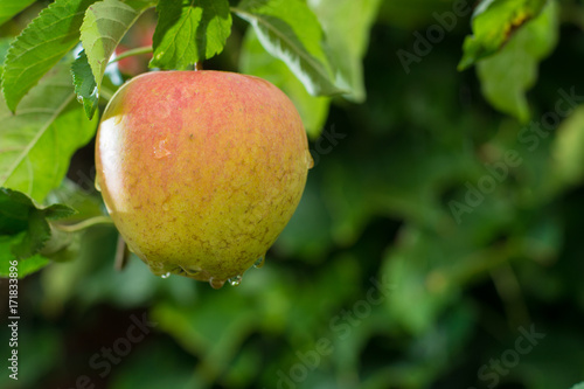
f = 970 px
* **the ripe apple located at (201, 171) aperture needed:** 7.5 cm
* **the ripe apple located at (201, 171) camera depth:** 33.2 cm
